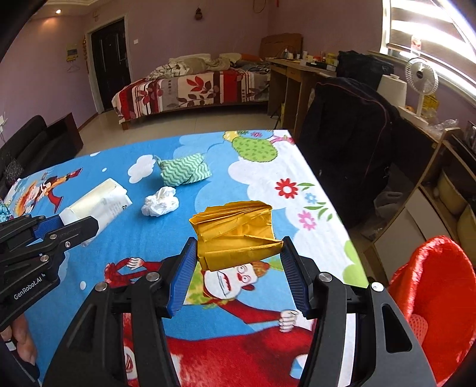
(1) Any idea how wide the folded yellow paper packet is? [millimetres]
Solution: 48
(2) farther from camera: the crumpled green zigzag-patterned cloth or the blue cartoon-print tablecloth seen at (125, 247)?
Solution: crumpled green zigzag-patterned cloth
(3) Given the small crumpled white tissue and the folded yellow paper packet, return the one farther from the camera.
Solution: small crumpled white tissue
